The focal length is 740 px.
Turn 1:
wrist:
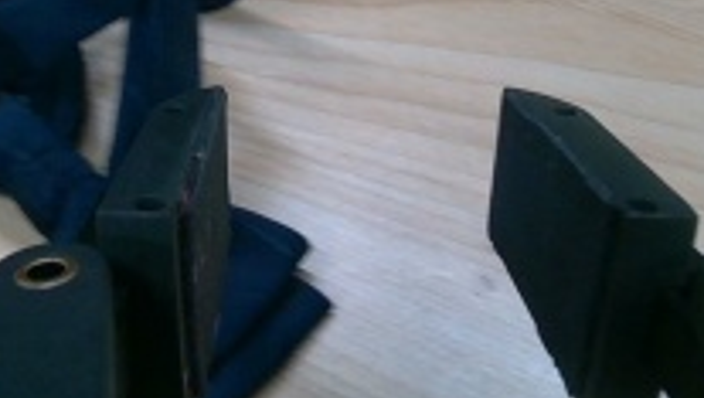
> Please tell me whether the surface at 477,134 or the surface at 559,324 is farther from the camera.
surface at 477,134
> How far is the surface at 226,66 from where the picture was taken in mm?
187
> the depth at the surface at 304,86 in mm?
183
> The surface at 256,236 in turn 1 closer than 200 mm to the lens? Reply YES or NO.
YES
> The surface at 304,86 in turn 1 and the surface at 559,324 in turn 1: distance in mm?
109
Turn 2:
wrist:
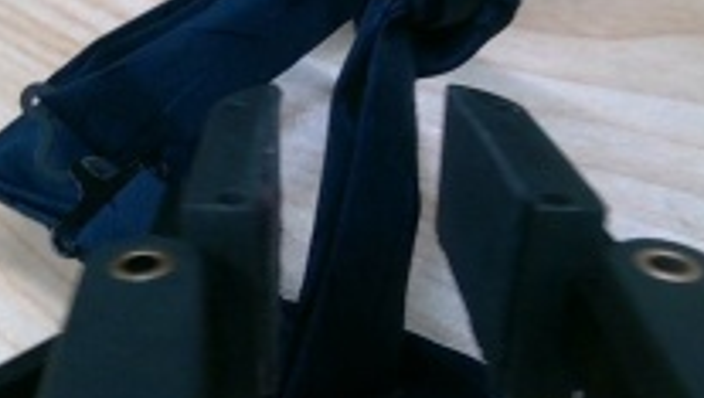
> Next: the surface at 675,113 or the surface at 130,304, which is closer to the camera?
surface at 130,304
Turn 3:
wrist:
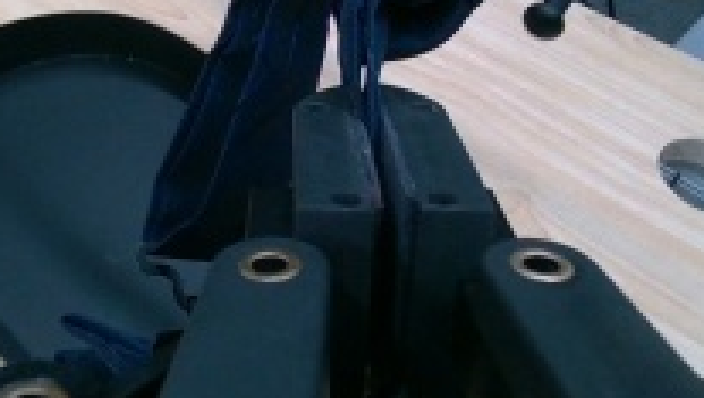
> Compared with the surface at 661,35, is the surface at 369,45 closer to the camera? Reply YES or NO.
YES
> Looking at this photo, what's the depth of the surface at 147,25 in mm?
356
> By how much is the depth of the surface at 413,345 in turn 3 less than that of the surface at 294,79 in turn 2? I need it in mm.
67
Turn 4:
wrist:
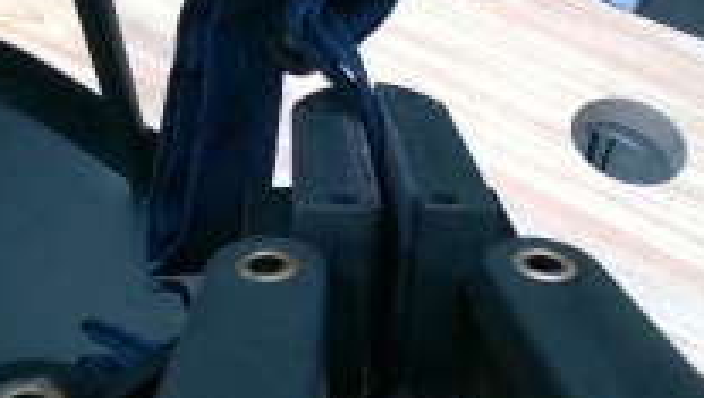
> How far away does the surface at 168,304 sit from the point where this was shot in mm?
273
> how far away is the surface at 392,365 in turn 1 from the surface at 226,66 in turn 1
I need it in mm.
87
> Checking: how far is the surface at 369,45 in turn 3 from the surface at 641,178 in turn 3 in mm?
288
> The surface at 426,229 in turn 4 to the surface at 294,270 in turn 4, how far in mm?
16
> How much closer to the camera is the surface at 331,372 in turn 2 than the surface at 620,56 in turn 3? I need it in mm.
328
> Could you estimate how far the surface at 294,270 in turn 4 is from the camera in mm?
75
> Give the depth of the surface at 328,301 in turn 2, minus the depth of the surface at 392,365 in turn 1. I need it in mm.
-53
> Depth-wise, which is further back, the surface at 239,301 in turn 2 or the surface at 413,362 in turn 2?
surface at 413,362 in turn 2
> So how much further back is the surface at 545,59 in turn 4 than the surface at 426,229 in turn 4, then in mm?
280
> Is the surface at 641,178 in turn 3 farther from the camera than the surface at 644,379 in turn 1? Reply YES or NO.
YES
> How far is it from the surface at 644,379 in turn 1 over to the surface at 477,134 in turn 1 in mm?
99
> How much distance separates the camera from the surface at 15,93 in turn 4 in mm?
324
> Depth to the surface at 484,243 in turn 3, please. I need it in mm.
83
